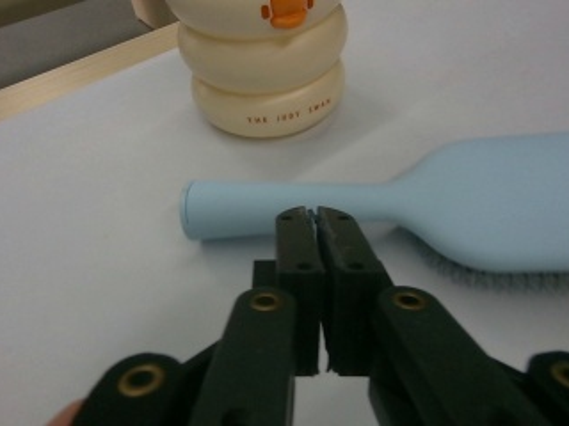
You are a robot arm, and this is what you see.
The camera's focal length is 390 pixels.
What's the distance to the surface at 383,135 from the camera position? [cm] 24.9 centimetres
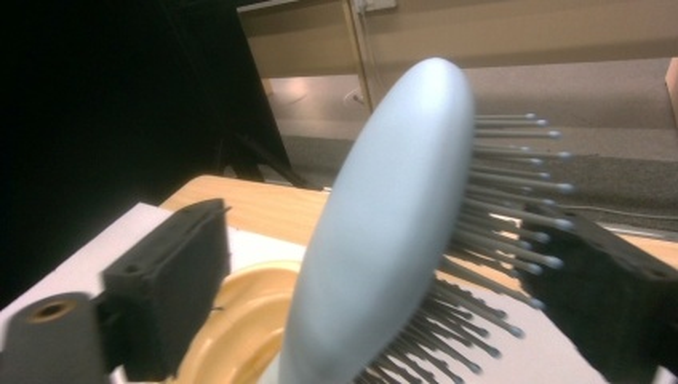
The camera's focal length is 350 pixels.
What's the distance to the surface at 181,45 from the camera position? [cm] 120.2 centimetres
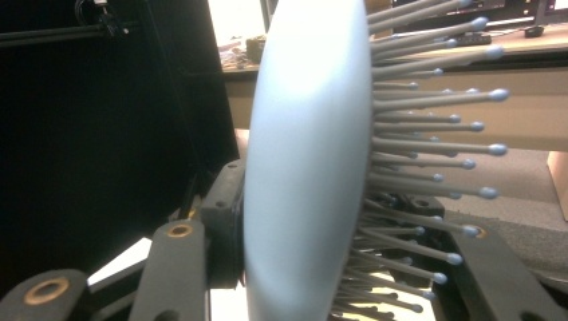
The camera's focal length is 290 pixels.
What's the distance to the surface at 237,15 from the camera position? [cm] 361.6 centimetres
